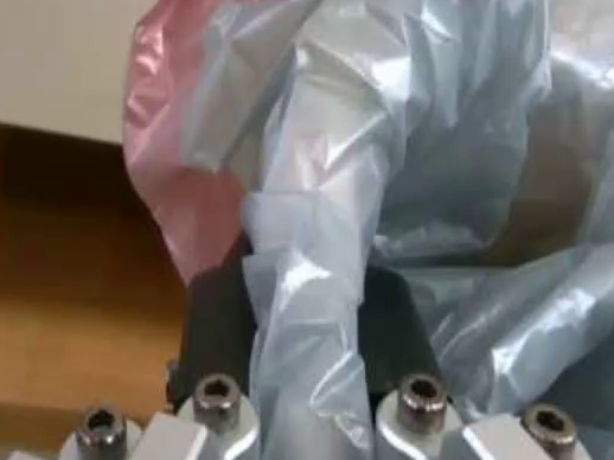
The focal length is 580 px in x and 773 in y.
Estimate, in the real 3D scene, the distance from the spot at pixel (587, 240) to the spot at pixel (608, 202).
Roughly 0.8 centimetres
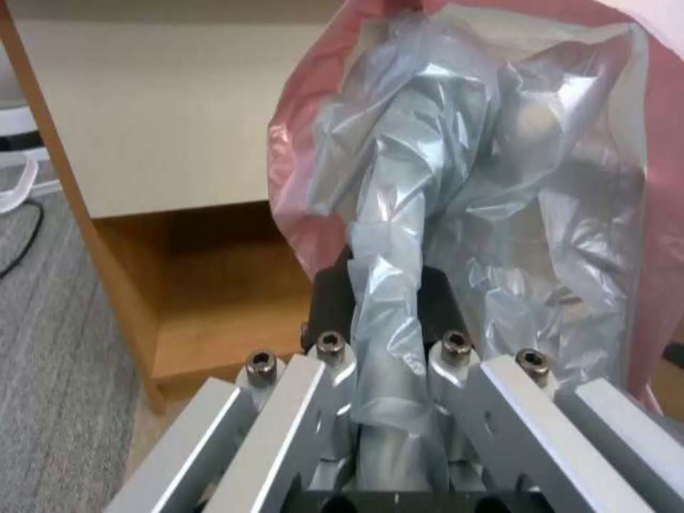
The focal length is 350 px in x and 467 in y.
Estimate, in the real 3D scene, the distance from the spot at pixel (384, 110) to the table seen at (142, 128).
Roughly 26.3 centimetres
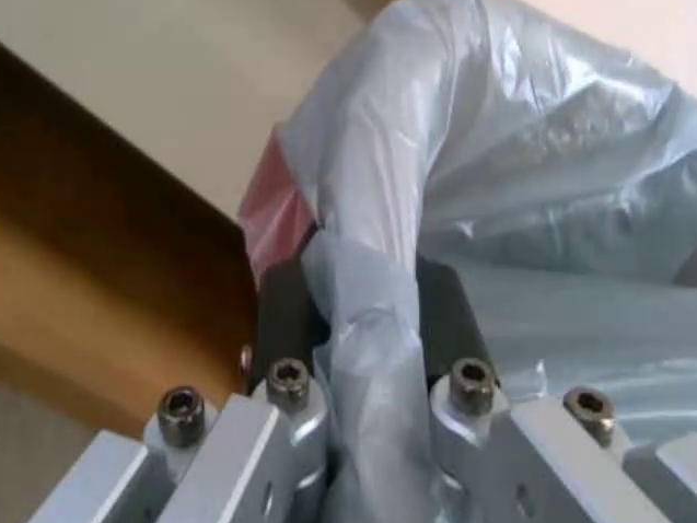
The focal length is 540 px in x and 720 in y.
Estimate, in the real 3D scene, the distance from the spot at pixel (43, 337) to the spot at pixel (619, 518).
Roughly 46.6 centimetres
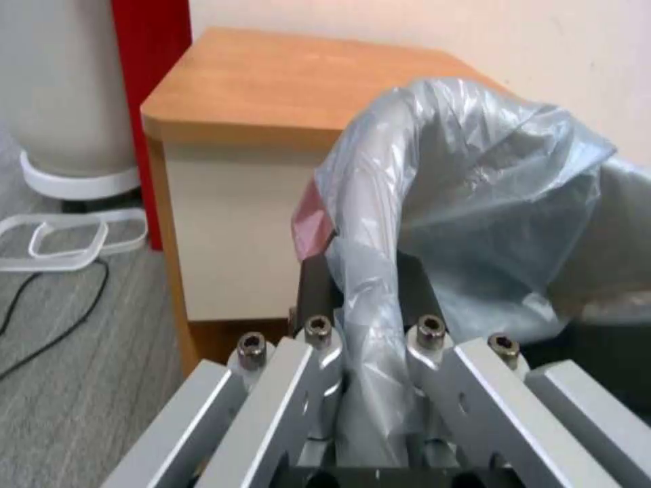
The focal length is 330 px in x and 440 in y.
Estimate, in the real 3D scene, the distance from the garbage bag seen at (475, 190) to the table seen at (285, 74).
Roughly 26.5 centimetres
